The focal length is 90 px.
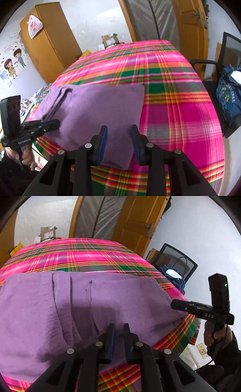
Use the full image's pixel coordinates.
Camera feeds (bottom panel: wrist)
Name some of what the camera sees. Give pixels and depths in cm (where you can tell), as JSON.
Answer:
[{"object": "purple garment", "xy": [93, 304], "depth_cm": 13.6}, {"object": "pink plaid table", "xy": [90, 256], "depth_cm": 29.5}, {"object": "door", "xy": [135, 226], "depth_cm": 88.3}, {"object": "black chair", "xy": [177, 264], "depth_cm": 72.8}, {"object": "cardboard box", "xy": [48, 233]}]

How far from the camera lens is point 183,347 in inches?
5.78

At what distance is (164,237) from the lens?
0.855 meters

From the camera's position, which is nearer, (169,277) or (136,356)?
(136,356)

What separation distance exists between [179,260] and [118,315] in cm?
93.2

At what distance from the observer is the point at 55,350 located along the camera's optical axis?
6.9cm

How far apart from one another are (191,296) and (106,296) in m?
0.996

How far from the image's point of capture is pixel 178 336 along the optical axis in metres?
0.164

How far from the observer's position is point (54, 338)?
7.6 cm

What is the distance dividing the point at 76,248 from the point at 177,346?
487mm

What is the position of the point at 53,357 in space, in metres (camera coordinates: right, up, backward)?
(-0.069, -0.058, -0.065)

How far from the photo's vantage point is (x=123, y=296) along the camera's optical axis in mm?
165

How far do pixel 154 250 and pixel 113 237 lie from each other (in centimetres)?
91.4

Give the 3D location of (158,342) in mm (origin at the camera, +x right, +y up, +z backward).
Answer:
(69, -72, -142)

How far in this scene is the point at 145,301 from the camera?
17.5 cm

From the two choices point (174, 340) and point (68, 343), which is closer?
point (68, 343)

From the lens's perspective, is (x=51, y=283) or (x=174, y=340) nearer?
(x=51, y=283)

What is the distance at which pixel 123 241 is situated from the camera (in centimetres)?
119.8
